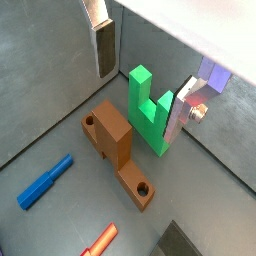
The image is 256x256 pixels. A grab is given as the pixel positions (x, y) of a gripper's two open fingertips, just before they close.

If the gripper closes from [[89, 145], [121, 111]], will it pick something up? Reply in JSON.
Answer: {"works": true}

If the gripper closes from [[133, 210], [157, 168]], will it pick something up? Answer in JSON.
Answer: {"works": false, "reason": "off_balance"}

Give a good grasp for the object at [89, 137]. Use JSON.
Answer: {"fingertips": [[99, 158], [125, 115]]}

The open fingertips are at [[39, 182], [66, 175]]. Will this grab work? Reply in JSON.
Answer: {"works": false, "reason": "finger_hits_object"}

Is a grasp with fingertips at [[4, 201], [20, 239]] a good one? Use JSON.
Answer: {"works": false, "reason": "misses"}

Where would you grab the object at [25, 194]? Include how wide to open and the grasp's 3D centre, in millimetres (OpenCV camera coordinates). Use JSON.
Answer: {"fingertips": [[37, 170], [55, 200]], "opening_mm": 63, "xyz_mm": [-145, 77, 286]}

